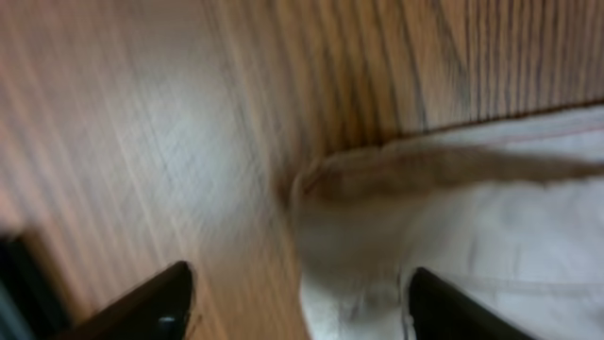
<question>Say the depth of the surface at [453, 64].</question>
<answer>about 10.5 centimeters</answer>
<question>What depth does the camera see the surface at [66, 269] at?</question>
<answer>about 15.1 centimeters</answer>
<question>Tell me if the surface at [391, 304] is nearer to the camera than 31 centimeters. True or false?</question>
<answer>true</answer>
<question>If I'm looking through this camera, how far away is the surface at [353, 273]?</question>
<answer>about 13.4 centimeters</answer>
